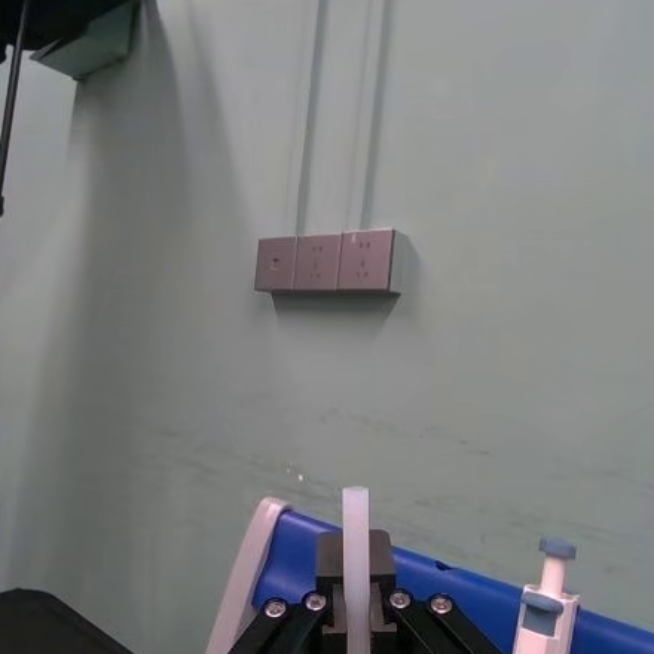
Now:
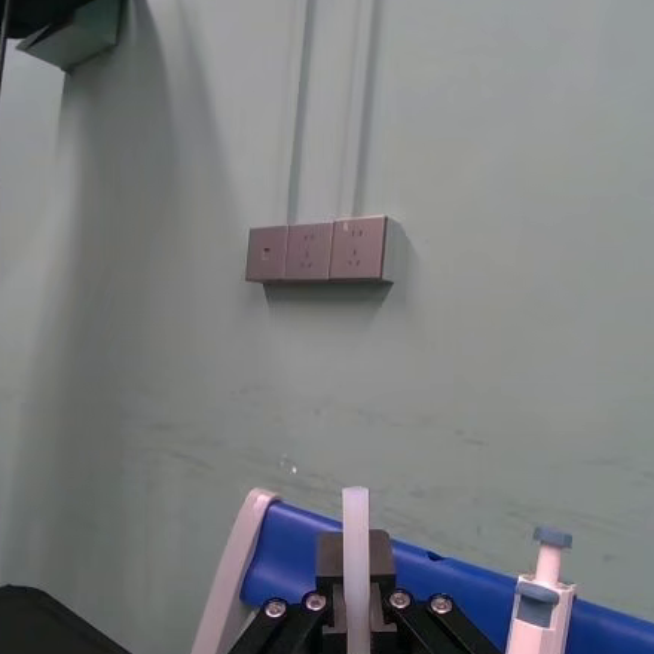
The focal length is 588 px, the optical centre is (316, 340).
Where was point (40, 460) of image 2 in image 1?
[48, 464]
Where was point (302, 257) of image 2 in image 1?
[310, 268]
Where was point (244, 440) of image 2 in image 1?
[251, 448]
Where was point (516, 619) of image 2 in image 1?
[522, 627]
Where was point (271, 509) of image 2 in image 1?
[282, 517]
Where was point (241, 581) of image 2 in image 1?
[253, 588]
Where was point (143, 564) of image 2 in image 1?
[149, 569]
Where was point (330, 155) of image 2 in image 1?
[339, 167]
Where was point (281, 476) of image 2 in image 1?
[288, 484]
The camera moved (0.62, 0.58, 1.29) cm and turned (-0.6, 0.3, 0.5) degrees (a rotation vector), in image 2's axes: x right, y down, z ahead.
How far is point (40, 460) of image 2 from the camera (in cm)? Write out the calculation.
Same point in image 1: (48, 464)
Lens distortion: small
Without the rotation = (48, 464) rotated by (0.6, -0.3, -0.5) degrees = (46, 460)
Parallax in x = 46 − 40 = 6 px, too small to triangulate
Depth ≈ 140.9 cm
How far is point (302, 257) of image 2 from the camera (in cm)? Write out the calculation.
Same point in image 1: (310, 268)
Lens distortion: small
Without the rotation = (310, 268) rotated by (0.6, -0.3, -0.5) degrees = (306, 262)
Parallax in y = 262 − 257 = 5 px, too small to triangulate
Depth ≈ 87.3 cm
